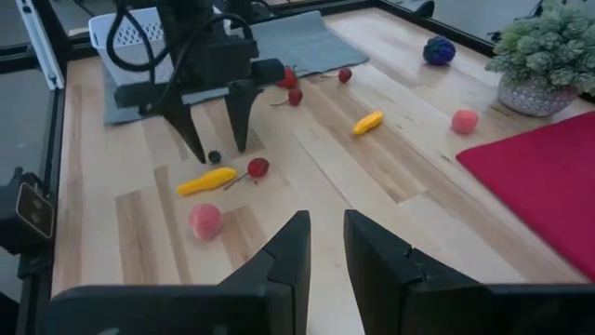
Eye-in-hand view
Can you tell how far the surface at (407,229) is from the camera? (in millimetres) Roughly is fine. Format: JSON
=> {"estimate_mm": 294}
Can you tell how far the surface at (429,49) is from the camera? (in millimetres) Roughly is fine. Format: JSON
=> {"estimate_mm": 538}
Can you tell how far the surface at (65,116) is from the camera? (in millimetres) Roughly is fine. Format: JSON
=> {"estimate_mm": 427}
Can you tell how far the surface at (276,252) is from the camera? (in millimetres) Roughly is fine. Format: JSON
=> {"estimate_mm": 71}
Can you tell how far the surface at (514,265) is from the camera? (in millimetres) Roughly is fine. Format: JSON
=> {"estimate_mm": 268}
